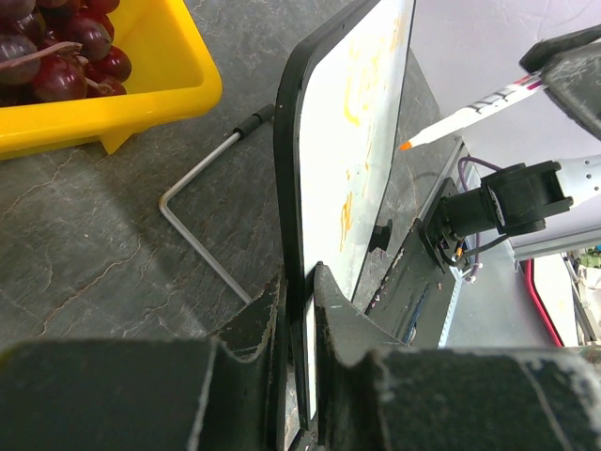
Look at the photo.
[request] Distance, the marker located at x=470, y=111 to the surface at x=456, y=255?
[reply] About 37.7 cm
[request] If you measured from the camera, would the surface at x=456, y=255 or the marker located at x=470, y=111 be closer?
[reply] The marker located at x=470, y=111
[request] depth of the surface at x=538, y=341
[reply] About 77.8 cm
[request] is the surface at x=484, y=182 behind the surface at x=239, y=91 depth-wise
True or false?
[reply] True
[request] Between the surface at x=39, y=183 and the surface at x=239, y=50, how much farther out is the latter?
[reply] About 13.9 cm
[request] What distance separates the surface at x=524, y=226 from the camera?
[reply] About 45.7 cm
